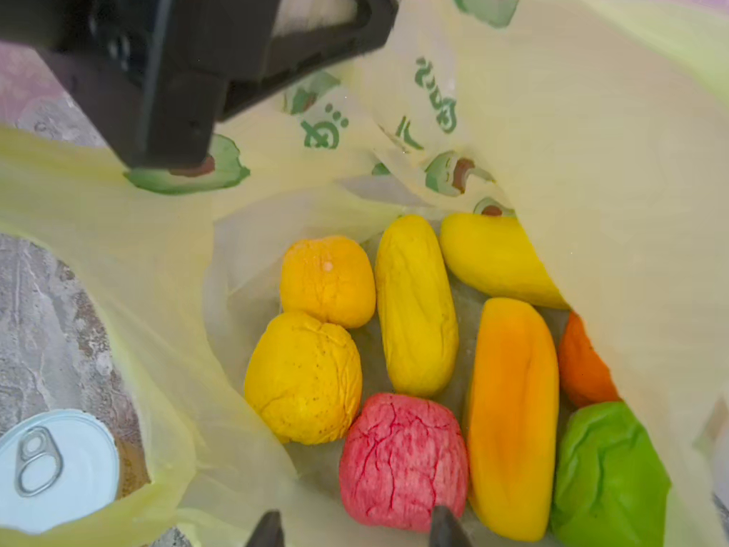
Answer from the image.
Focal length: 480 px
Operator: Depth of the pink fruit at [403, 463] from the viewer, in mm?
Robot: 232
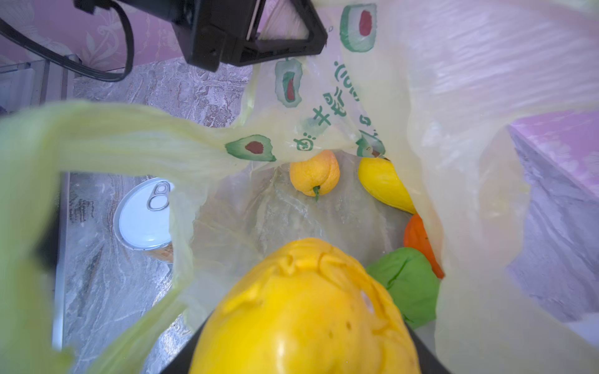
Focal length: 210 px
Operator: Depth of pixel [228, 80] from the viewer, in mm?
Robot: 411
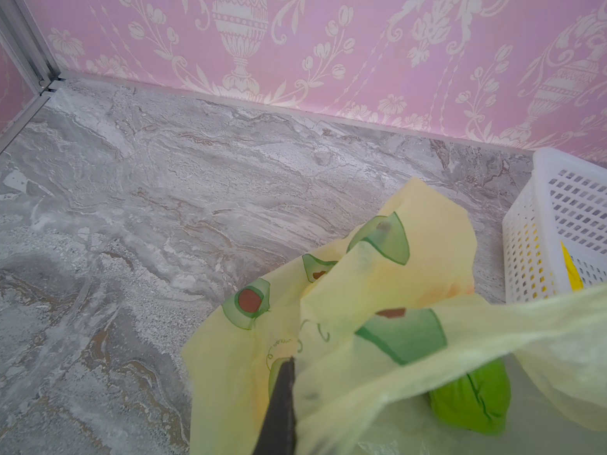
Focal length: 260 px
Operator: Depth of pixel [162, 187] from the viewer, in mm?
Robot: 331
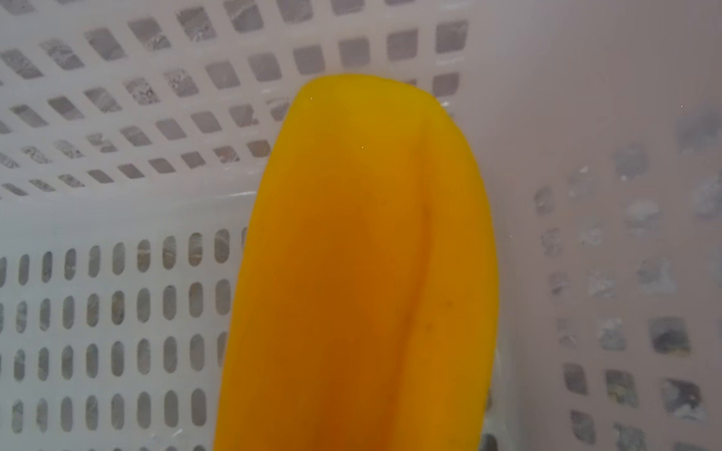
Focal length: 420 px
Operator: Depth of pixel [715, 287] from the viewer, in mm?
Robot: 73
